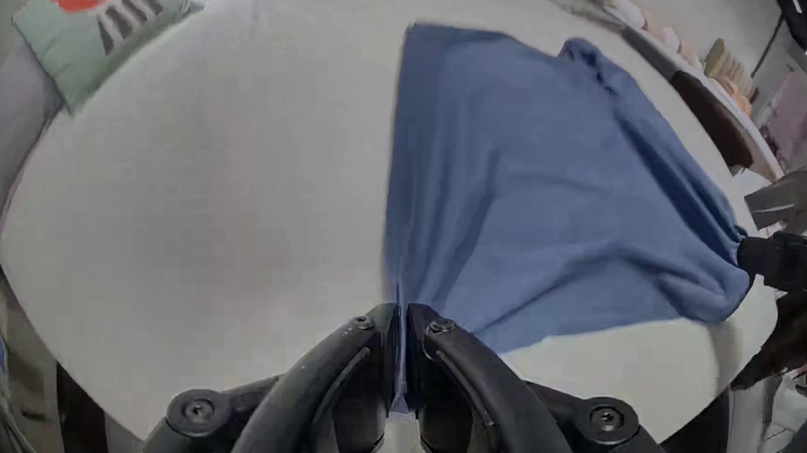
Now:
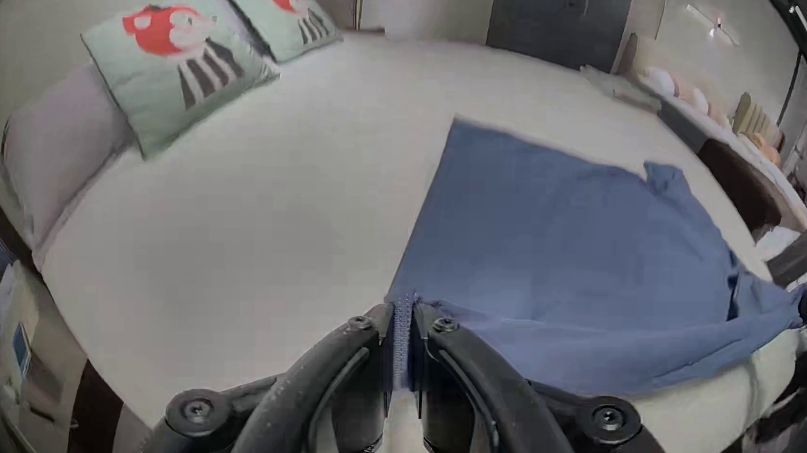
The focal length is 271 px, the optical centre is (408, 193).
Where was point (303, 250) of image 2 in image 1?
[186, 156]
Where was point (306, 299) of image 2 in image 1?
[180, 207]
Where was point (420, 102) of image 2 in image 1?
[344, 5]
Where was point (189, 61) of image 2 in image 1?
[108, 10]
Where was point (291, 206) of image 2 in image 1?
[183, 116]
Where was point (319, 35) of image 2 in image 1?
out of view
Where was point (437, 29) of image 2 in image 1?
out of view
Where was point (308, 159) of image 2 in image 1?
[210, 69]
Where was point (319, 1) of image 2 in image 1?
out of view
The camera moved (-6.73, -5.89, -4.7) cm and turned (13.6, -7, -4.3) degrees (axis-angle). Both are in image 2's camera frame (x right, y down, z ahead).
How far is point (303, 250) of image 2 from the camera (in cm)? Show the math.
Same point in image 1: (186, 156)
Lens distortion: too large to triangulate
Depth ≈ 26.7 cm
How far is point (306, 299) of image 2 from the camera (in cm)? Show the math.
Same point in image 1: (180, 207)
Lens distortion: too large to triangulate
Depth ≈ 22.7 cm
